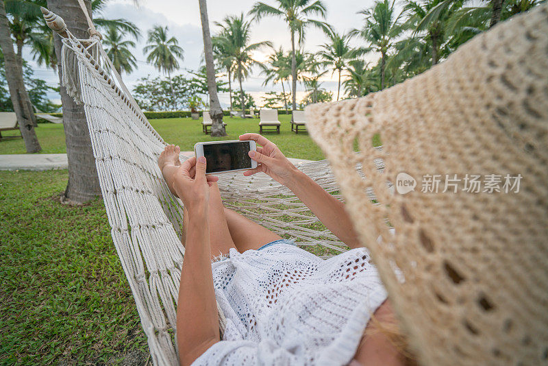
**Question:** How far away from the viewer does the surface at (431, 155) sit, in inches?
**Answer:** 13 inches

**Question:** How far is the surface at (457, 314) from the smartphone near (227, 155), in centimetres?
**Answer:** 48 centimetres

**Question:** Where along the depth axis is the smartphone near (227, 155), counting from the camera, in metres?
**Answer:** 0.63 metres

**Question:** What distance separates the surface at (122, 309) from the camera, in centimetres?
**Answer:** 65 centimetres

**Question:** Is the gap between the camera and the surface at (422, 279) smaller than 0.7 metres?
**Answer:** yes

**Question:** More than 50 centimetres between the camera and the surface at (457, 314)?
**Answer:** no

